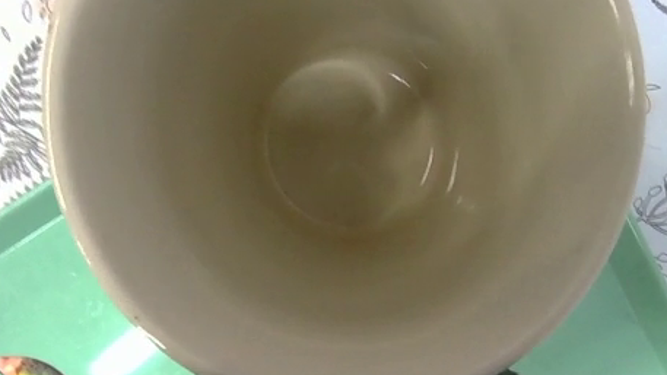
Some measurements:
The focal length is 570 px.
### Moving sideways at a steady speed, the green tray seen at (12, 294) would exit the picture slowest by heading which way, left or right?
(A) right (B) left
(A)

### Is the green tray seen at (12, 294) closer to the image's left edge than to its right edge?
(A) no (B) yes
(B)

